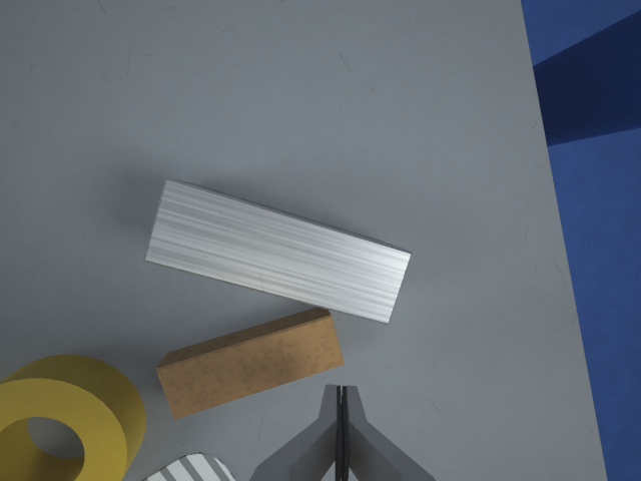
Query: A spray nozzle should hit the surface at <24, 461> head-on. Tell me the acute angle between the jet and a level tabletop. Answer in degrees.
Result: 0°.
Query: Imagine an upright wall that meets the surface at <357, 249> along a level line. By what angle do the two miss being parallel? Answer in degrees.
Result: 90°.
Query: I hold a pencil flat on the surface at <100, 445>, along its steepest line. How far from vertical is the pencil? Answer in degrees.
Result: 90°.
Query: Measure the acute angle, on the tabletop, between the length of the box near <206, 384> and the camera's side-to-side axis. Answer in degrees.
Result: 15°.
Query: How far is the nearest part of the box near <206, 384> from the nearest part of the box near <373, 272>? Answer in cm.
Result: 0.8 centimetres.
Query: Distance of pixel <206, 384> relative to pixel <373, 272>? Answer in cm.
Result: 8.1 centimetres.
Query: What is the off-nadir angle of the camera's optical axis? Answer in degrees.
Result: 10°.
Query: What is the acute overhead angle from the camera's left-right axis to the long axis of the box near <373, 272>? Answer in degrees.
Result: 17°.
